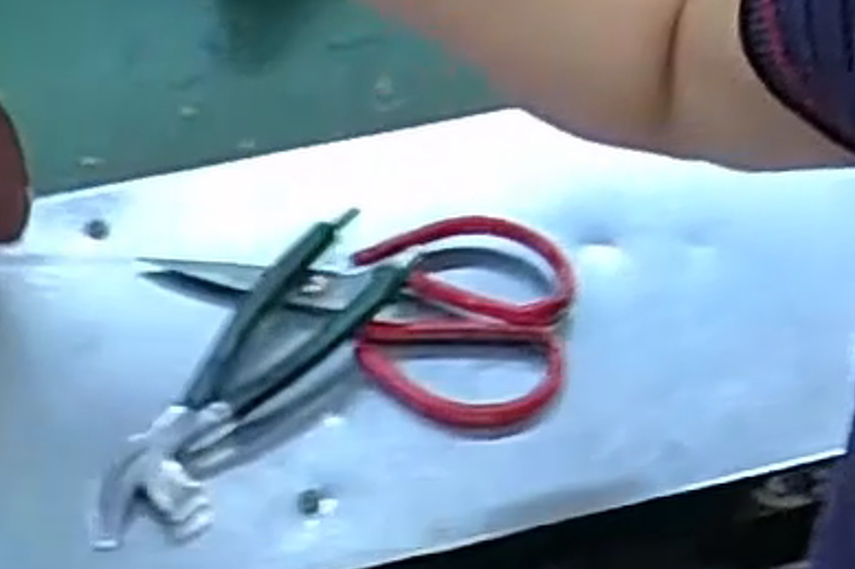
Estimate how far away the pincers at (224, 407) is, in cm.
59.9
